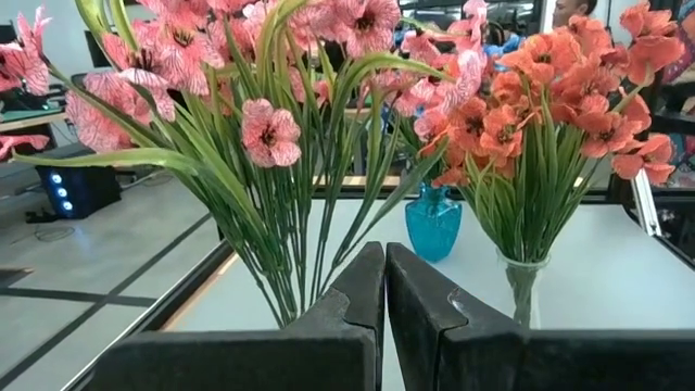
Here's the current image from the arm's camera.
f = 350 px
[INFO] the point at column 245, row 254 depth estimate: 218 millimeters.
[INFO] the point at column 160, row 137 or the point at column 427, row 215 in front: The point at column 160, row 137.
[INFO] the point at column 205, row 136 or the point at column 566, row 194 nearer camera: The point at column 205, row 136.
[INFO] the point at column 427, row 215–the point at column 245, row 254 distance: 362 millimeters.
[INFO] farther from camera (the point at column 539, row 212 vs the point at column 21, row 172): The point at column 21, row 172.
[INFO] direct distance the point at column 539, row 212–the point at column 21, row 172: 3868 millimeters.
